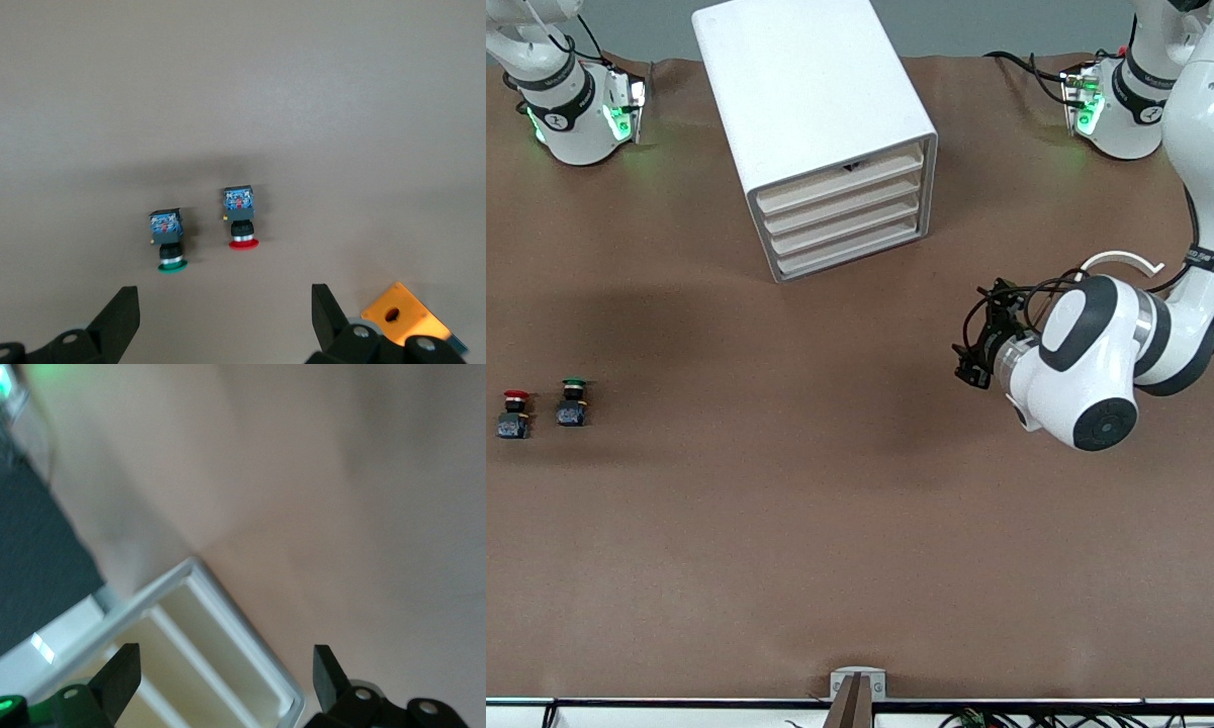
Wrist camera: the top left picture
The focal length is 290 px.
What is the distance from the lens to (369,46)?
0.352 metres

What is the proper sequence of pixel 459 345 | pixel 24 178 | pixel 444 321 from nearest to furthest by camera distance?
pixel 459 345, pixel 24 178, pixel 444 321

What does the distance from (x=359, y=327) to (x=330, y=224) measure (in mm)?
295

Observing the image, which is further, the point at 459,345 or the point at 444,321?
the point at 444,321

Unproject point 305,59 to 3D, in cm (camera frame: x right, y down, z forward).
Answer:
(7.4, -15.2, 35.6)

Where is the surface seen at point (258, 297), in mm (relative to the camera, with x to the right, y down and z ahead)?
(19, 160, 413)

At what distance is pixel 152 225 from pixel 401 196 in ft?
1.067

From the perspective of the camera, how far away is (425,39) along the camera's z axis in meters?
0.349

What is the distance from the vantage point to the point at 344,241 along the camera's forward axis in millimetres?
396

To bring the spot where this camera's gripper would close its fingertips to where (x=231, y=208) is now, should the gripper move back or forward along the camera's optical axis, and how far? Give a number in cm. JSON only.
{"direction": "forward", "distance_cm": 20.1}

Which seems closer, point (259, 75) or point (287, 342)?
point (259, 75)

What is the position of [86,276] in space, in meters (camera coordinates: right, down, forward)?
(-0.224, 0.133, 0.411)

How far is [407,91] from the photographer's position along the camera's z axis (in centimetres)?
36.1

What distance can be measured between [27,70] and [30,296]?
0.309 metres

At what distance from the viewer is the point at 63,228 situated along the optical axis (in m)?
0.400

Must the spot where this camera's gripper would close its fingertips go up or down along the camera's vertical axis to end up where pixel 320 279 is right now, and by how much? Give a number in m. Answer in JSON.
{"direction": "down", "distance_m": 0.074}

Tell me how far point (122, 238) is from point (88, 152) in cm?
12.3

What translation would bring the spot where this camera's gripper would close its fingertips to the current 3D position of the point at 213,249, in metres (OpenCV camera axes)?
(-0.033, 0.032, 0.239)

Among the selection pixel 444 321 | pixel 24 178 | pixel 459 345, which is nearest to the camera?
pixel 459 345

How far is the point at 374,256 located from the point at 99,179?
38.4 cm

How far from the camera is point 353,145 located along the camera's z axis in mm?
374

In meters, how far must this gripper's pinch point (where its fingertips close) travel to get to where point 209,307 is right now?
0.281

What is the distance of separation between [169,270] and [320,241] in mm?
201

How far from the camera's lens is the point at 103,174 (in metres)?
0.386

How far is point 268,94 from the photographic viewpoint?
0.365m

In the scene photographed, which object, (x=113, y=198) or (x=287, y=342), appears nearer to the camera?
(x=113, y=198)

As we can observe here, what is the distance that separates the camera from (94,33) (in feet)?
1.165
